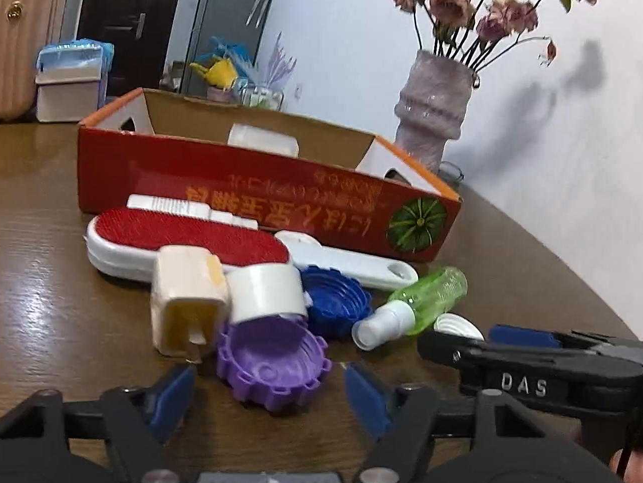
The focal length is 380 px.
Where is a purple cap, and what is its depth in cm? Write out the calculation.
Pixel: (271, 360)
Endpoints: (218, 375), (324, 351)
Span in the image = √((324 - 218)² + (375 - 351)²) = 109 px
Real span ≈ 5.1 cm
Distance from the camera = focal length · real span / span in the image = 380 · 5.1 / 109 = 17.8 cm
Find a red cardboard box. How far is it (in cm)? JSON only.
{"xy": [352, 191], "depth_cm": 29.2}
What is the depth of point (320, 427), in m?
0.17
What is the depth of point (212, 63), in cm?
249.0
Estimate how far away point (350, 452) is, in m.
0.16
